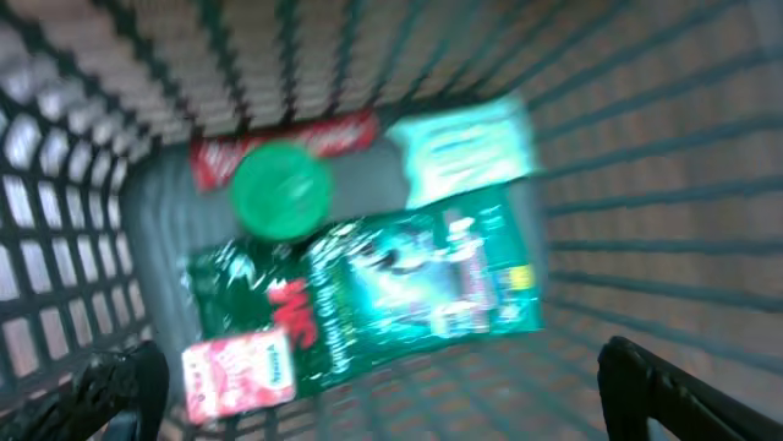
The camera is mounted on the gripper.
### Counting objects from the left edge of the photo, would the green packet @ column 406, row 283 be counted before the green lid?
No.

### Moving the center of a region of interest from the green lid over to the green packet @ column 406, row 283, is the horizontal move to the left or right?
Right.

